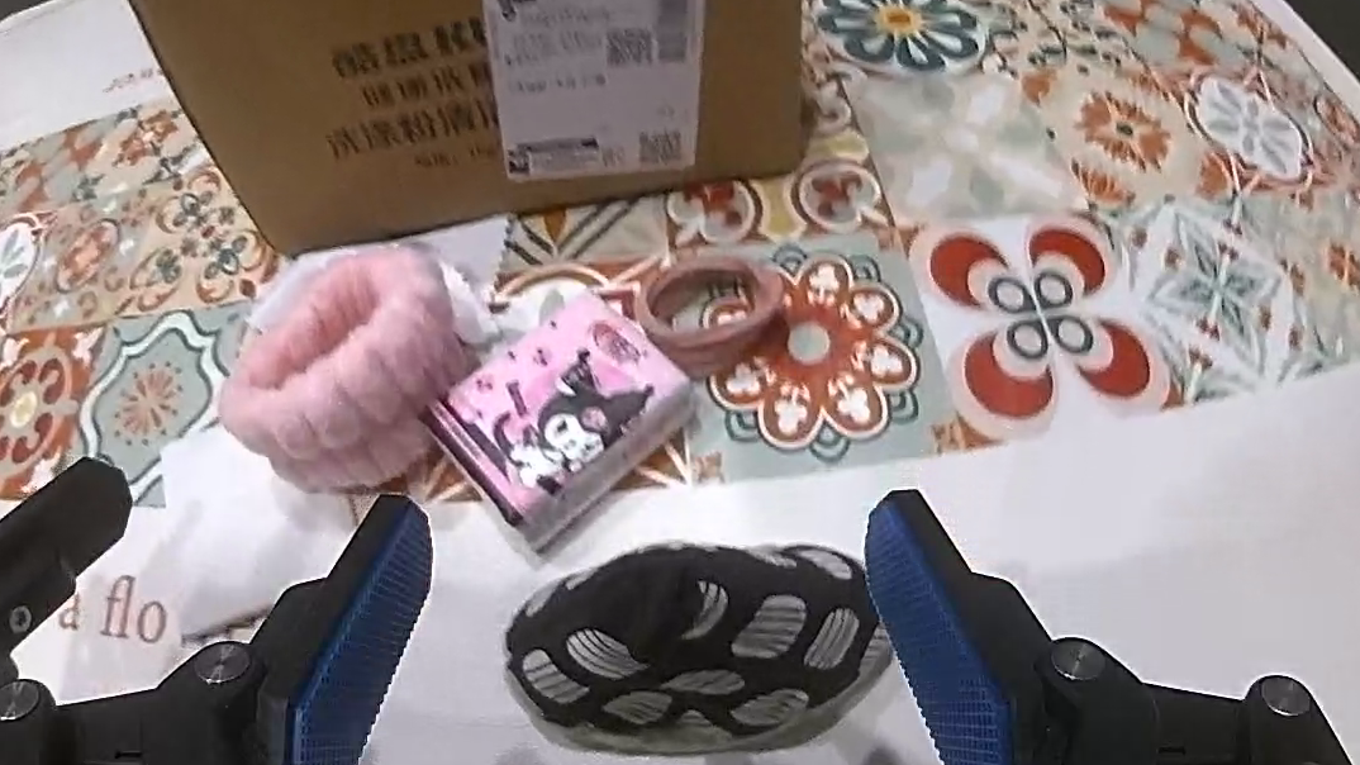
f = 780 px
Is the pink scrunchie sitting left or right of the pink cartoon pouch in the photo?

left

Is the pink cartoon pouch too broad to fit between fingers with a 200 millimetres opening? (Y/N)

N

